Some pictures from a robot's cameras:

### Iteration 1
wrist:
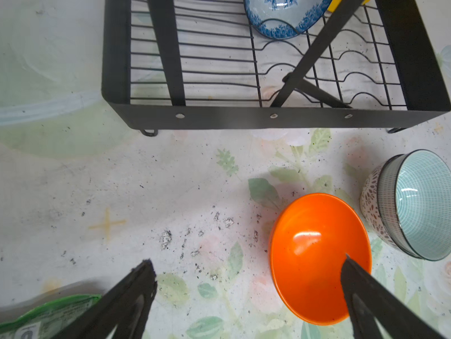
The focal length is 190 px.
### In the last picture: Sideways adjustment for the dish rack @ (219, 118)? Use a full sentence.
Lining my fingers up with the dish rack @ (219, 118) takes a sideways move of 28 millimetres left.

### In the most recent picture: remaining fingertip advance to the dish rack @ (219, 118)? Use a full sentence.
The gripper's remaining advance to be level with the dish rack @ (219, 118) is 135 millimetres.


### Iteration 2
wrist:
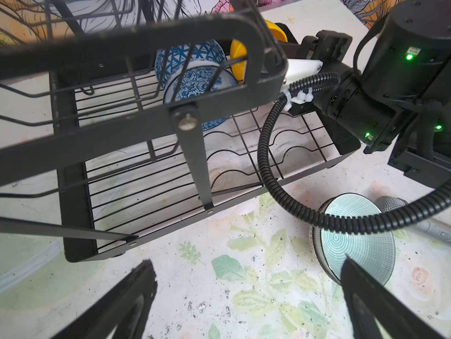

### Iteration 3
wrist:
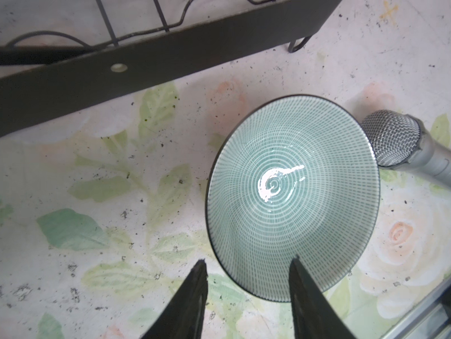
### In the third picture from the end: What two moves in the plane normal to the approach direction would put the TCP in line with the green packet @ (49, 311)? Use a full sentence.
Aligning the claw with the green packet @ (49, 311) in the gripper's own frame takes 174 millimetres left and 96 millimetres down.

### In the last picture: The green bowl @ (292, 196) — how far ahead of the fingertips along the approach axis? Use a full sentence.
Measured along the approach axis, the fingertips are short of the green bowl @ (292, 196) by 68 millimetres.

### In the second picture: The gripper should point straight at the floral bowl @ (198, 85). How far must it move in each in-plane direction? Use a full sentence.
Depth aside, aligning with the floral bowl @ (198, 85) needs a move of 80 millimetres left and 54 millimetres up.

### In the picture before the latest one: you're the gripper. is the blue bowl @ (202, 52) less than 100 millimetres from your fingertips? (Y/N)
N.

